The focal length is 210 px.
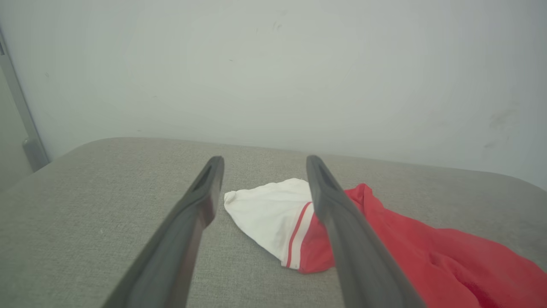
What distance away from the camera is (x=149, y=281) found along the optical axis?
5.3 centimetres

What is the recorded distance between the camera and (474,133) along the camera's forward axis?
64.6 centimetres

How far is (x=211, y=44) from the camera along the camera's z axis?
0.526m

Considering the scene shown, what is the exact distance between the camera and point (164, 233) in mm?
65

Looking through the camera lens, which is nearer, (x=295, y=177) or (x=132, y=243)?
(x=132, y=243)

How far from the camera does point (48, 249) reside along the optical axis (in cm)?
20.7

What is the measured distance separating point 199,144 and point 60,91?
0.486 m

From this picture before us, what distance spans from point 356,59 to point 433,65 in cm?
21.7

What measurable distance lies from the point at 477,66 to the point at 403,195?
50.3 centimetres

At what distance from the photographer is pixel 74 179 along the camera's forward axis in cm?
31.0

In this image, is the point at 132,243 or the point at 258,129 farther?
the point at 258,129

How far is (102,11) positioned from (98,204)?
497 mm

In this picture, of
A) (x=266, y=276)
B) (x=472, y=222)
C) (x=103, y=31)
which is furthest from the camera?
(x=103, y=31)

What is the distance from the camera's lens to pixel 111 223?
24.4 centimetres

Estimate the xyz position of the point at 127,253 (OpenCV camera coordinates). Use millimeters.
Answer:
(-150, 111, 214)

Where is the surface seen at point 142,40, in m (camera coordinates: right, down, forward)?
(-0.327, -0.269, 0.520)

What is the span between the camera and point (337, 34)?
0.519m

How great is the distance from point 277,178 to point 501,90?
2.425ft

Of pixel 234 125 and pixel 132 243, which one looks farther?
pixel 234 125

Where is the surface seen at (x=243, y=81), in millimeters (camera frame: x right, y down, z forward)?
(-76, -178, 569)

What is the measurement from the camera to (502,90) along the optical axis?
1.916ft

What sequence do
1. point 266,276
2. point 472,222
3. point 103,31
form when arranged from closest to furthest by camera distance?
point 266,276 → point 472,222 → point 103,31

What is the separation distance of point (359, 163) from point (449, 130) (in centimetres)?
41.7
